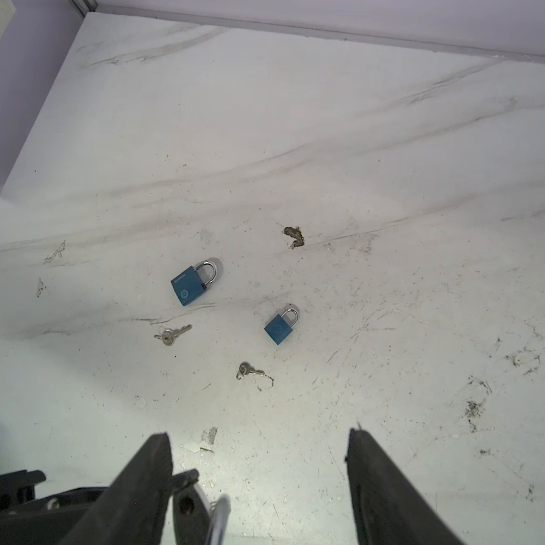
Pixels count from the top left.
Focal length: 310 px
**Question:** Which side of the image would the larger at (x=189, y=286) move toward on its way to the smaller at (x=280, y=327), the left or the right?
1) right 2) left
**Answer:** 1

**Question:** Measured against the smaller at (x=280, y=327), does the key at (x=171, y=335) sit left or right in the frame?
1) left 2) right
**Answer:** 1

